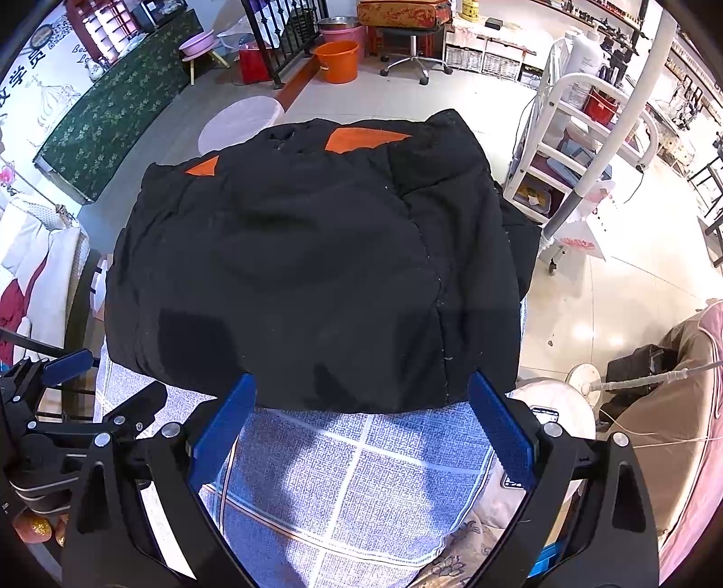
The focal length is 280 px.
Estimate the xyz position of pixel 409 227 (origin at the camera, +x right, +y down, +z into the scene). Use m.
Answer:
(0.035, -0.047, 0.193)

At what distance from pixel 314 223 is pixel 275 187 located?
5.0cm

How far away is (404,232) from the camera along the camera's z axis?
0.189m

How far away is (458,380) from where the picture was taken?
0.178m

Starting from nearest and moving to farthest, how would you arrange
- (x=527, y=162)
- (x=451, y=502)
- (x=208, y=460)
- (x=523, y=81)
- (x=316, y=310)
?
(x=208, y=460), (x=316, y=310), (x=451, y=502), (x=527, y=162), (x=523, y=81)

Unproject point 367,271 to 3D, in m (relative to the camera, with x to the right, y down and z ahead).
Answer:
(0.004, -0.014, 0.181)

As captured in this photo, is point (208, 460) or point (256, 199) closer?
point (208, 460)

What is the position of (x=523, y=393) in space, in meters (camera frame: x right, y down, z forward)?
(0.306, 0.189, 0.431)

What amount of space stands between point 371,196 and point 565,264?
1169 mm

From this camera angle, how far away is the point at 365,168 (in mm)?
205

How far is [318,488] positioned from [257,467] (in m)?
0.087

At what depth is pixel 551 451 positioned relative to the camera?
54 millimetres

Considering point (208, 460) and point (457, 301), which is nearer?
point (208, 460)

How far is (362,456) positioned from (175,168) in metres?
0.426

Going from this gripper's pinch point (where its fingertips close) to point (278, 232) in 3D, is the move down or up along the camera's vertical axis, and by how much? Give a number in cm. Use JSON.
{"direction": "up", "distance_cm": 7.8}

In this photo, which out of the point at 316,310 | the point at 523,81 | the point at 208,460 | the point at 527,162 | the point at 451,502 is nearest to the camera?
the point at 208,460

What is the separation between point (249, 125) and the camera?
726mm

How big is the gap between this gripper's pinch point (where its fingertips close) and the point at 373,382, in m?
0.060

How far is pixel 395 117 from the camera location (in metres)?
1.329

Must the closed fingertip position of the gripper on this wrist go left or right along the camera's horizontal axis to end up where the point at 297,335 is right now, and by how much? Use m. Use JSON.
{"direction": "left", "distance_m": 0.043}

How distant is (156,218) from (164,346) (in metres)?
0.158

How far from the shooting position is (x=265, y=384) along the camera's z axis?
7.39 inches

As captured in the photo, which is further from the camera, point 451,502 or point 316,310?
point 451,502

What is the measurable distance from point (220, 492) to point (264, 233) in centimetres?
36.7

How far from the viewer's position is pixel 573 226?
568 millimetres

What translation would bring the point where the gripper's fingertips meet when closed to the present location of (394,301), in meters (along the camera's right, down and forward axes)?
(0.021, -0.031, 0.054)

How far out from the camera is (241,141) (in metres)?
0.699
